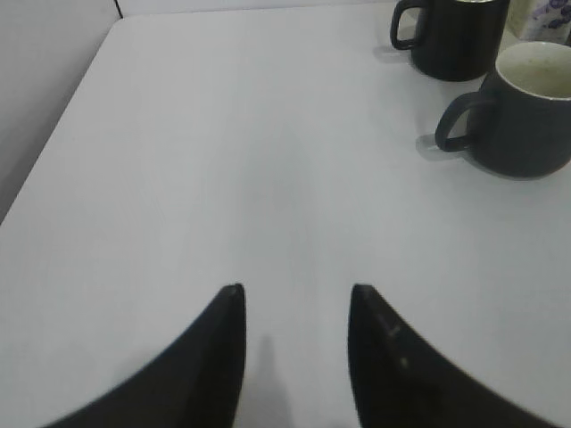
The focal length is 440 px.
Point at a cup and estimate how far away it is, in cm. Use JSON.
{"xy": [518, 133], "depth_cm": 34.1}
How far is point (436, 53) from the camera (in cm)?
46.0
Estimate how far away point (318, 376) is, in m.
0.27
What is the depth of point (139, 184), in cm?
39.6
